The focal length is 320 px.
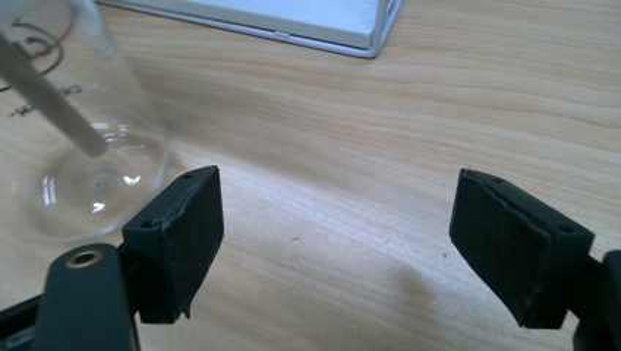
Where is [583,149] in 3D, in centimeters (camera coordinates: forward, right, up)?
(14.8, 12.8, 1.2)

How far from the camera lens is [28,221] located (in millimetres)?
138

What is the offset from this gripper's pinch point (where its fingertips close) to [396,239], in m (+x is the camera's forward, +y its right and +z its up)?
(0.015, 0.026, -0.019)

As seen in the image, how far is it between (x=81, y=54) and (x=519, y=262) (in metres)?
0.254

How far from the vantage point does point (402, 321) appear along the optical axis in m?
0.111

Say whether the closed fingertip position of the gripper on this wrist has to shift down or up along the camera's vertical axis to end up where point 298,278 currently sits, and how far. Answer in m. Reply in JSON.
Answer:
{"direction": "down", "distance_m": 0.033}

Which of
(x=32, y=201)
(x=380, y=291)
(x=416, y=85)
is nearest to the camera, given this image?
(x=380, y=291)

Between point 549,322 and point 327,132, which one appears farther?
point 327,132

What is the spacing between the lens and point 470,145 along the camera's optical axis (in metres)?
0.152

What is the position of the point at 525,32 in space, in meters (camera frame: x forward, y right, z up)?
(0.199, 0.136, 0.090)

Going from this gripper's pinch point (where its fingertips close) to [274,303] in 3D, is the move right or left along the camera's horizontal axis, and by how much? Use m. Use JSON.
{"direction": "left", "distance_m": 0.022}

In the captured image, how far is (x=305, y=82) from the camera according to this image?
0.180 meters

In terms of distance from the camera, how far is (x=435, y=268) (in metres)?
0.120

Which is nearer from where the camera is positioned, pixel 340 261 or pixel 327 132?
pixel 340 261

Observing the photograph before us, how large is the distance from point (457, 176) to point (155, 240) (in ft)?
0.413

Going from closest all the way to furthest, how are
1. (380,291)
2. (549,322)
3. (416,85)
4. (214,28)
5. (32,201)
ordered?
(549,322) < (380,291) < (32,201) < (416,85) < (214,28)

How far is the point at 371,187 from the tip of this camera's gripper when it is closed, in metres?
0.034

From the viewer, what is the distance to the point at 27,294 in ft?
0.389

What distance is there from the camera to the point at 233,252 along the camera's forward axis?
0.127 m

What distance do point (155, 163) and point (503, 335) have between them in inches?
6.24

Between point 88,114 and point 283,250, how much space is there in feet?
0.444

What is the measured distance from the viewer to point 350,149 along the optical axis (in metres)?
0.152

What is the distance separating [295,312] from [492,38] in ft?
0.648

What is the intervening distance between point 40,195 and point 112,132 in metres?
0.043

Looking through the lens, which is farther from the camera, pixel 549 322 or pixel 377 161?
pixel 377 161

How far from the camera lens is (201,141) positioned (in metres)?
0.159

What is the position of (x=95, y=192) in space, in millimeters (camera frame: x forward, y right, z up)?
(145, -98, -8)
